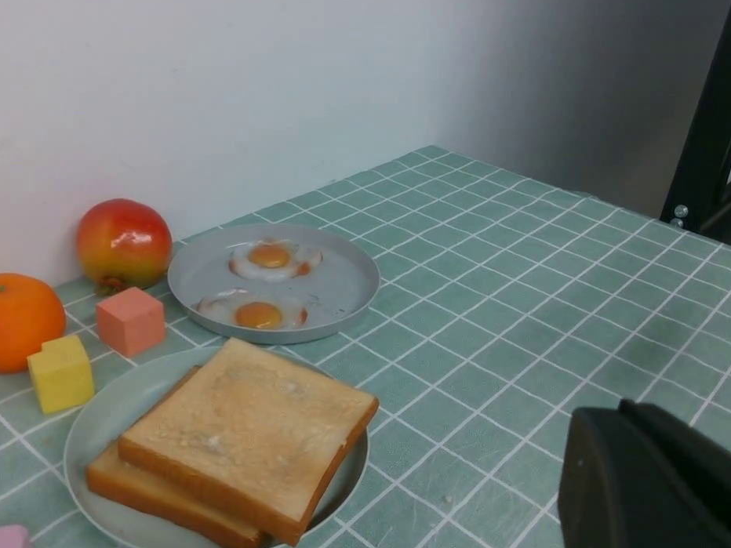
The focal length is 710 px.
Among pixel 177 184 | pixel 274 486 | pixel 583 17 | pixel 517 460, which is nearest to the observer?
pixel 274 486

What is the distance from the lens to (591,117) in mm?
1471

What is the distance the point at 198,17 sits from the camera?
631mm

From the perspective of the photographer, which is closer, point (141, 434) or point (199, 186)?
point (141, 434)

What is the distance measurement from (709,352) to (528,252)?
21.8 centimetres

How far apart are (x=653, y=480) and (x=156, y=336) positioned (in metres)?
0.513

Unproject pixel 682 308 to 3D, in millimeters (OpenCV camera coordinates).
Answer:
(309, 34, 706)

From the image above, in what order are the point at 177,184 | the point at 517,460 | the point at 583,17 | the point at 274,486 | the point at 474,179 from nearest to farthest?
the point at 274,486, the point at 517,460, the point at 177,184, the point at 474,179, the point at 583,17

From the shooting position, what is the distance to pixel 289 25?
0.720 meters

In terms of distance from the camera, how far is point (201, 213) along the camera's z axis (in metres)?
0.729

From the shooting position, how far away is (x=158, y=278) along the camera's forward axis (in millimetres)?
633

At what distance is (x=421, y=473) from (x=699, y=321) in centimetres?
36.0

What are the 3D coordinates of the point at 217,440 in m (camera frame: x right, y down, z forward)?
(-0.090, 0.102, 0.427)

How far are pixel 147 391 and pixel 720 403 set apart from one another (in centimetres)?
44.5

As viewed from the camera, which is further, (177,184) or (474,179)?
(474,179)

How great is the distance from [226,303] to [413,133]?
1.493ft

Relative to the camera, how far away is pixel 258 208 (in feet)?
2.612

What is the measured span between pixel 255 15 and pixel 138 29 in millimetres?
133

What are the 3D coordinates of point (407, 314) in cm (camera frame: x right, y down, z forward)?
(3.9, 3.8, 65.8)

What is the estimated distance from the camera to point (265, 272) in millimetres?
688

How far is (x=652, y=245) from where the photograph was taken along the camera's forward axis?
2.733 ft

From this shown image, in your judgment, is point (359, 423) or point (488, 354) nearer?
point (359, 423)

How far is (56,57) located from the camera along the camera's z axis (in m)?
0.541
